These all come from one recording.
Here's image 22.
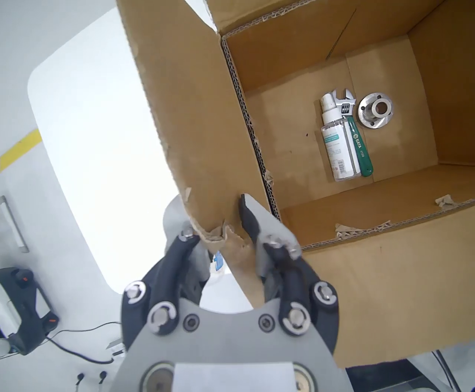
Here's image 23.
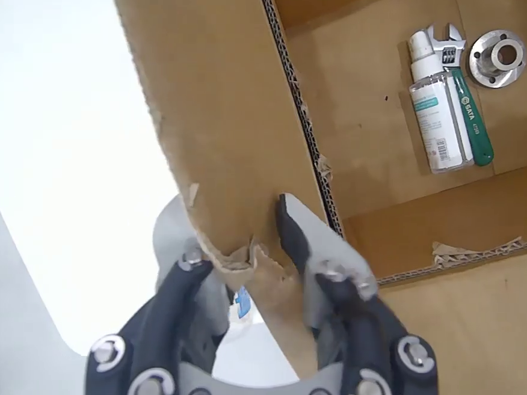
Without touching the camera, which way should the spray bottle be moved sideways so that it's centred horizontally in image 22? left
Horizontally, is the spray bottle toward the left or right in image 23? right
